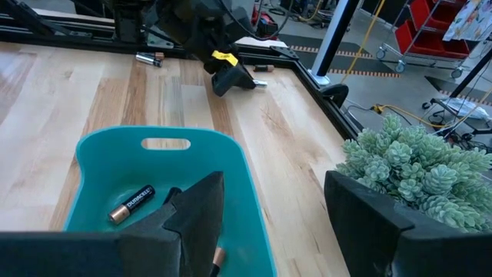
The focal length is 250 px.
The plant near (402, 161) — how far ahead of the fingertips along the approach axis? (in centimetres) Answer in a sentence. For the fingertips to be even with the plant near (402, 161), the arm must advance 9.8 cm.
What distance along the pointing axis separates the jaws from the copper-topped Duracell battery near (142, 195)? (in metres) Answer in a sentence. The copper-topped Duracell battery near (142, 195) lies ahead of the gripper tips, along the gripper axis, by 0.122 m.
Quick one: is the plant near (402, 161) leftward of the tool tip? no
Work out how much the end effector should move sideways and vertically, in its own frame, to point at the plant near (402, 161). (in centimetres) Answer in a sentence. Move the gripper 12.1 cm to the right and 3.8 cm down.
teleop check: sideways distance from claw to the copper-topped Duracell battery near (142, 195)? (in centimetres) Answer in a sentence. The sideways correction needed to align the end effector with the copper-topped Duracell battery near (142, 195) is 12.1 cm to the left.
